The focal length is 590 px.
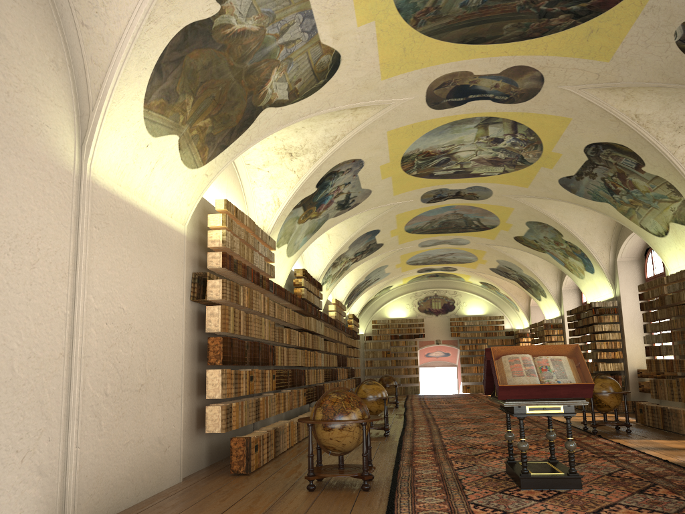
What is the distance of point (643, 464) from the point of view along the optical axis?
9755mm

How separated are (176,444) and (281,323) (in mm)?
6841

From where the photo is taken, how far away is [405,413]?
2188 centimetres

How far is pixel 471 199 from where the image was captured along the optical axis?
20.8m

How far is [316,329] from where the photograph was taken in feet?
66.3

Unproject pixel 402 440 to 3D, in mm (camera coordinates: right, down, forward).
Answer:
(1410, 4030, 13971)

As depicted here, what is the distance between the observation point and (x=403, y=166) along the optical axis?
1667 centimetres

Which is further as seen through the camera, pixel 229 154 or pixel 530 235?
pixel 530 235

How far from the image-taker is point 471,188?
19583mm

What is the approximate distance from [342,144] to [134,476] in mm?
8450

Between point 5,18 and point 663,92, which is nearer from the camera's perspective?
point 5,18

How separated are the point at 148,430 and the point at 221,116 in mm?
4905

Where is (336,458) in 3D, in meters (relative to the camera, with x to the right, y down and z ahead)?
(-0.12, 3.69, 11.57)

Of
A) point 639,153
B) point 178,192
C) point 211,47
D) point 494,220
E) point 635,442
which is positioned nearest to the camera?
point 211,47

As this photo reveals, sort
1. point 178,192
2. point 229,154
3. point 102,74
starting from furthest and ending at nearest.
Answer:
1. point 229,154
2. point 178,192
3. point 102,74

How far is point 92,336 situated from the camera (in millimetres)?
7031

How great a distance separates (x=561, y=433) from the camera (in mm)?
14448

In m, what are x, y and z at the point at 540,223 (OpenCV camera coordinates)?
(7.29, -1.65, 21.79)

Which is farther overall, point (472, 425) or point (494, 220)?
point (494, 220)

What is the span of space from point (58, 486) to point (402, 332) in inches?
1292

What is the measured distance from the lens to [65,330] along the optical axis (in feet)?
21.8

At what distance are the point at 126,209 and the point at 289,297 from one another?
836cm

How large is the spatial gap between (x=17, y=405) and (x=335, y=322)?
2000cm
